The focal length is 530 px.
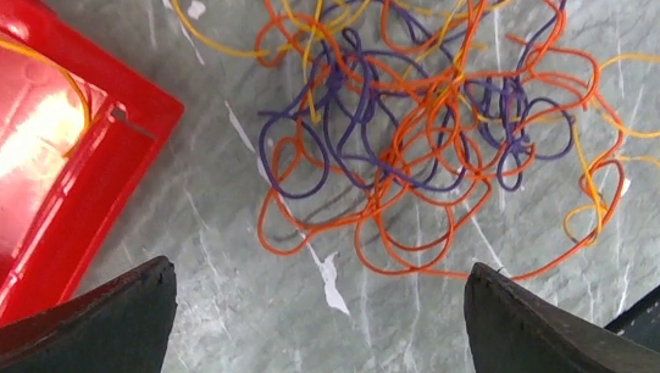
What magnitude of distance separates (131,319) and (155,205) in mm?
110

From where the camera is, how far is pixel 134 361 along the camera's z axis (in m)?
0.118

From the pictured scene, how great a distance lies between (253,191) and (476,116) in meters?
0.114

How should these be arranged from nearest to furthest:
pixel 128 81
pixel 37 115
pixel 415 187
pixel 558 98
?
pixel 128 81, pixel 37 115, pixel 415 187, pixel 558 98

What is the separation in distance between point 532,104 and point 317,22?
0.119m

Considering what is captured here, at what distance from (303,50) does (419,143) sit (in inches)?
2.74

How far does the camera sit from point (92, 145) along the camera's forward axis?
17.0cm

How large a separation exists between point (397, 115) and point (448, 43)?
4.2cm

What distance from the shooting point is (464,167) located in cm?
25.8

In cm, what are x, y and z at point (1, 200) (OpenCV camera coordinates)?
(-12.5, 0.5, 20.2)

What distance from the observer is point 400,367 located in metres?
0.267

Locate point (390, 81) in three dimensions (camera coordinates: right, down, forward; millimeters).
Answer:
(28, -48, 243)

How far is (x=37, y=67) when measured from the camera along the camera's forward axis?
0.199 meters

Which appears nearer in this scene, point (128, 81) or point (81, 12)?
point (128, 81)

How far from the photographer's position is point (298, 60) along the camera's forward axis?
22.9 cm

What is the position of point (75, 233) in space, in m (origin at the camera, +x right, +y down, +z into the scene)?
(-0.085, 0.016, 0.176)

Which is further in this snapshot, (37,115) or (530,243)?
(530,243)

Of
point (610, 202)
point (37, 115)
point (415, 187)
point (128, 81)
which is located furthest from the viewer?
point (610, 202)

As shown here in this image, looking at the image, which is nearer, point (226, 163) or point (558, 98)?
point (226, 163)

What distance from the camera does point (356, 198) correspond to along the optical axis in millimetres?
247

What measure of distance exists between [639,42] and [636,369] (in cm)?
26.7

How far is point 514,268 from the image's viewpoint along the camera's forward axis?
0.280 m

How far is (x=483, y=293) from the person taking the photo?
0.125 meters
